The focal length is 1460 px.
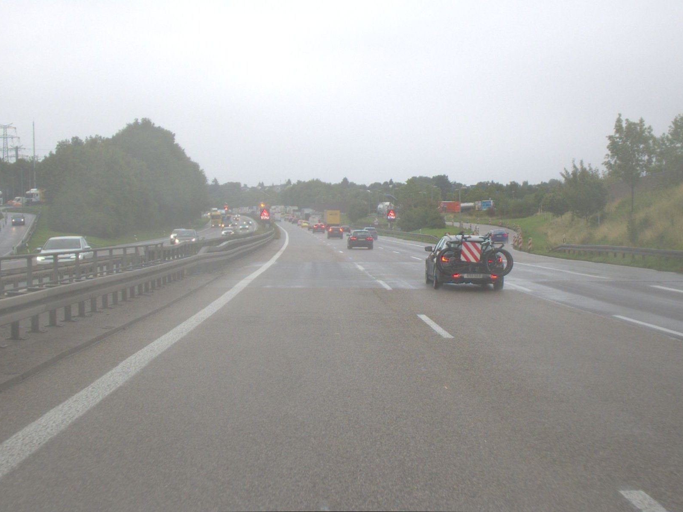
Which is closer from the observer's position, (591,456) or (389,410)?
(591,456)

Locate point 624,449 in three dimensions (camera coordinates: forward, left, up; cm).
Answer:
(1059, -205, -139)

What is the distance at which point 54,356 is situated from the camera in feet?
54.7

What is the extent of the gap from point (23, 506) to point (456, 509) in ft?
7.99

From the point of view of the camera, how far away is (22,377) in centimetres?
1463

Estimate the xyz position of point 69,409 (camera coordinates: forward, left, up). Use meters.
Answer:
(12.37, 2.30, -1.29)

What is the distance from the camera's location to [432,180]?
36.5 meters

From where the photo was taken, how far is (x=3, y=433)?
36.4 feet

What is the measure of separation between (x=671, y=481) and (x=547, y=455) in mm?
1297

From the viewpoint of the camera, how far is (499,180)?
119 feet

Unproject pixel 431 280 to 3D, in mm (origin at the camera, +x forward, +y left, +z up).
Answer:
(36489, -2254, -616)

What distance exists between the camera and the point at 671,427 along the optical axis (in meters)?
11.6

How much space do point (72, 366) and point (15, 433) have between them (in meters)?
5.11

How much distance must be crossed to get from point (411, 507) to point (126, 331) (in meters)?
13.6

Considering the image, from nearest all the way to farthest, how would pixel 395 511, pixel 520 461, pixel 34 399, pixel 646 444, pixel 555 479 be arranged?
1. pixel 395 511
2. pixel 555 479
3. pixel 520 461
4. pixel 646 444
5. pixel 34 399

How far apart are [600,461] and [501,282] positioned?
27.7 m

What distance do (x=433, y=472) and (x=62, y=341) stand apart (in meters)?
10.2

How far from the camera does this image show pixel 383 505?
8248mm

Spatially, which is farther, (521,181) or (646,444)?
(521,181)

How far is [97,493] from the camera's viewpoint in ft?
28.1

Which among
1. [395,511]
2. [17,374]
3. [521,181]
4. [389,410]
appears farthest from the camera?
[521,181]

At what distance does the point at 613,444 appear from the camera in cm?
1077

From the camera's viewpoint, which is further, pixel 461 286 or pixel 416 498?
pixel 461 286
